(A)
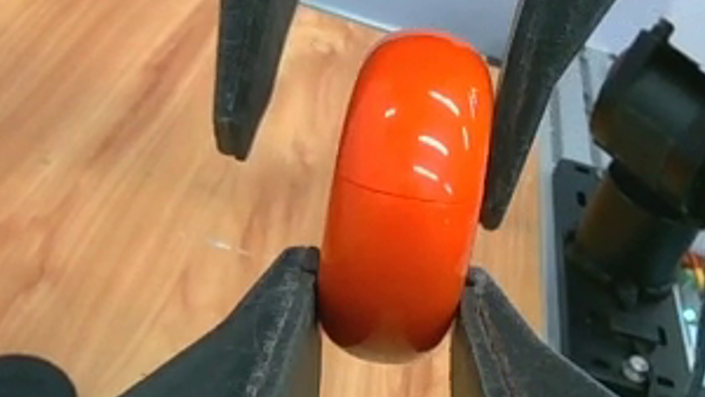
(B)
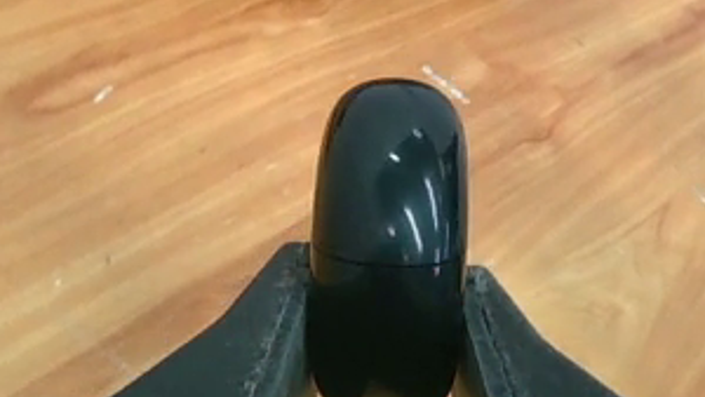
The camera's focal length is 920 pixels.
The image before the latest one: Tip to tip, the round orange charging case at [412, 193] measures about 5 cm.
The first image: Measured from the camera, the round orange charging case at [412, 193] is 11 cm away.
